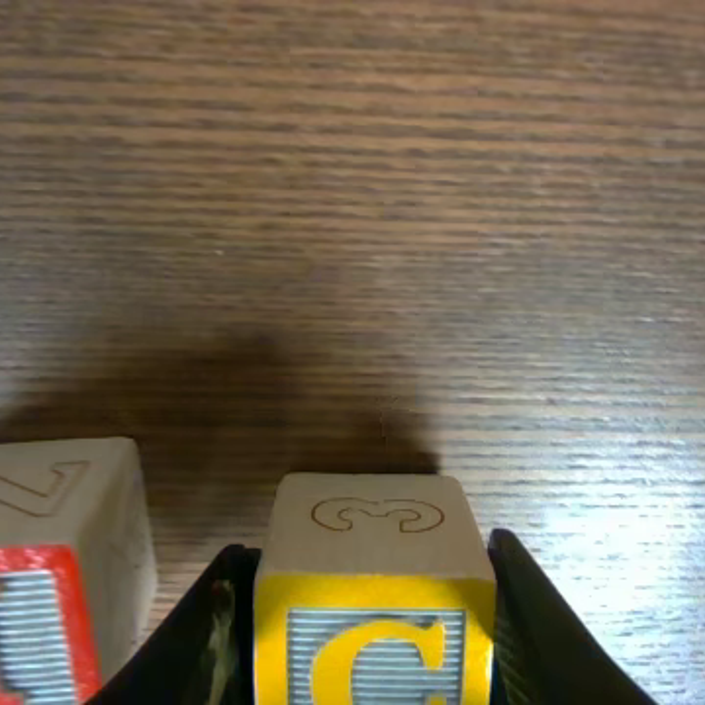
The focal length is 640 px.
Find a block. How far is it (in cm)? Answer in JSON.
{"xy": [376, 578], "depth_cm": 7.5}
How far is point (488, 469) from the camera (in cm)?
10.9
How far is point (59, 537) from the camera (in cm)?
7.5
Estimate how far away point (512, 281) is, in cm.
10.0
